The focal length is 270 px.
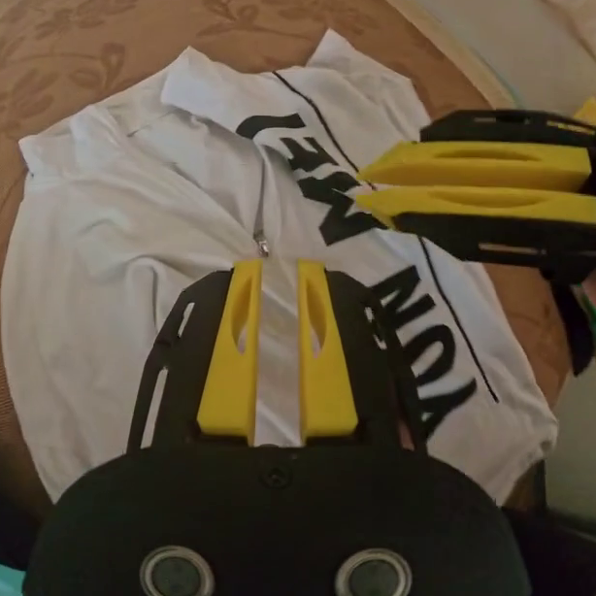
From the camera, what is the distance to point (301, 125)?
0.830 feet

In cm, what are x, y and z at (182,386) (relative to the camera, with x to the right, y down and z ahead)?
(-3.2, 2.5, 7.1)

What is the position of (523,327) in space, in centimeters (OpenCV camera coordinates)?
(33.1, 5.2, 32.7)

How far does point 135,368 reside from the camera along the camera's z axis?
0.660 feet

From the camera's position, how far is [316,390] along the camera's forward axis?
0.07 meters

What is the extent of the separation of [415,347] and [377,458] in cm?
23.1

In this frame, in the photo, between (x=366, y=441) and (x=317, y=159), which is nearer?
(x=366, y=441)

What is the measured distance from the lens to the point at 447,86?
358 mm

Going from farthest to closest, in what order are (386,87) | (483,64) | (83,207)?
(483,64), (386,87), (83,207)

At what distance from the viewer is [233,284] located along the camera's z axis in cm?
10.4

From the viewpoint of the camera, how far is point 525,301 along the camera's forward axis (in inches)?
13.12

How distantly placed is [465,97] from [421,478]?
0.58m

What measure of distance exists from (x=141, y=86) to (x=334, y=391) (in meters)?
0.37

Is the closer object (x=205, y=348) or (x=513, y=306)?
(x=205, y=348)

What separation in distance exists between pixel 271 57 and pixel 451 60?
1.352 ft

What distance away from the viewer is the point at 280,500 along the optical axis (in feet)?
0.15

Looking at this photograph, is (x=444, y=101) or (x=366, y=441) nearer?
(x=366, y=441)

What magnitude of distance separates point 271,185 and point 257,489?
0.787 ft

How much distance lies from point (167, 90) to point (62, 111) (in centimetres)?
14.6

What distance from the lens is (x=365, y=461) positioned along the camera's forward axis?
54 mm

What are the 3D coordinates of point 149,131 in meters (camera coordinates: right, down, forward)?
(-0.155, -0.171, 0.227)

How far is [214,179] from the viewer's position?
9.19 inches

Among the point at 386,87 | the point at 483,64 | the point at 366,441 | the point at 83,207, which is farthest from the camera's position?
the point at 483,64
